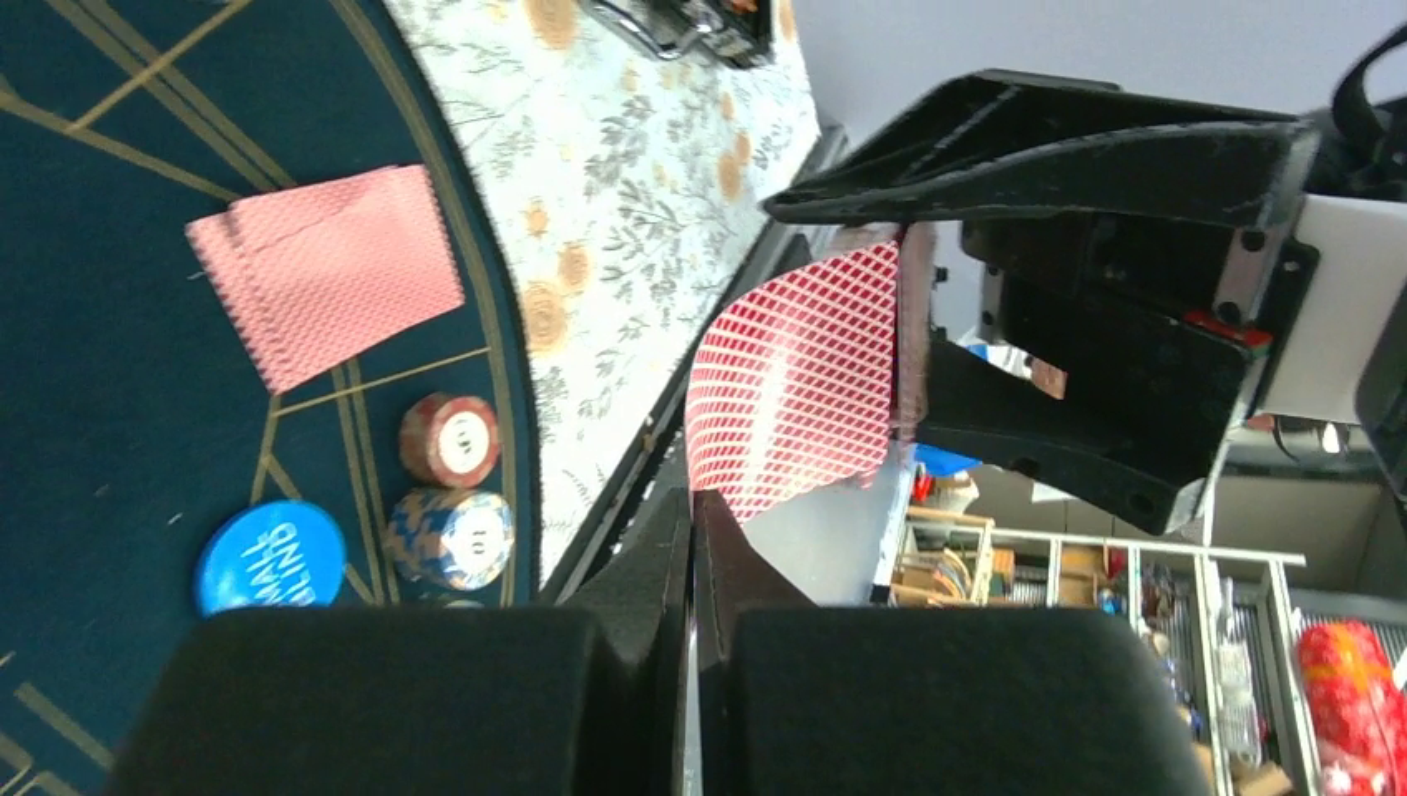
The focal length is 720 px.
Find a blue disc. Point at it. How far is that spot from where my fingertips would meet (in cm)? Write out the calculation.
Where the fingertips would meet: pixel (696, 495), depth ≈ 14.9 cm
Blue disc: pixel (271, 563), depth ≈ 24.7 cm
Ahead = object depth − fingertip depth = 24.7 − 14.9 = 9.8 cm
Right of the fingertips ≈ -15.0 cm
Down from the fingertips ≈ 3.6 cm
Distance = √(ahead² + right² + down²) = √(9.8² + (-15.0)² + 3.6²) = 18.3 cm
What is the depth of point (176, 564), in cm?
22.6
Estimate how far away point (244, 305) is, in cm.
24.4
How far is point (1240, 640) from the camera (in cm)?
356.4
